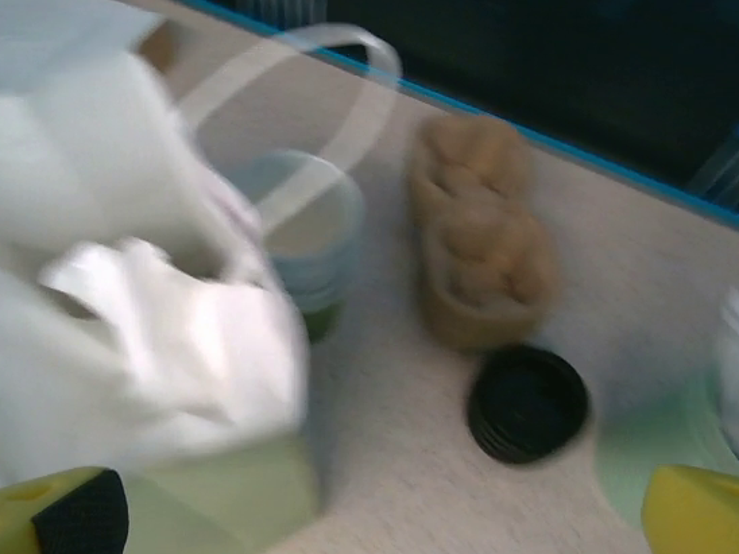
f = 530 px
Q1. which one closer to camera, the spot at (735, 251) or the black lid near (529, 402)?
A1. the black lid near (529, 402)

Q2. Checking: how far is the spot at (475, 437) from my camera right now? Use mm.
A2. 420 mm

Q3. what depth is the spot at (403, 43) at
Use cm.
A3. 65 cm

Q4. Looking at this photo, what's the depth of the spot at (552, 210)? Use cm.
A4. 58 cm

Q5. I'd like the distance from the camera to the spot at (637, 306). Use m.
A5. 0.52 m

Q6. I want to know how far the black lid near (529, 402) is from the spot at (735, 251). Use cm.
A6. 33 cm

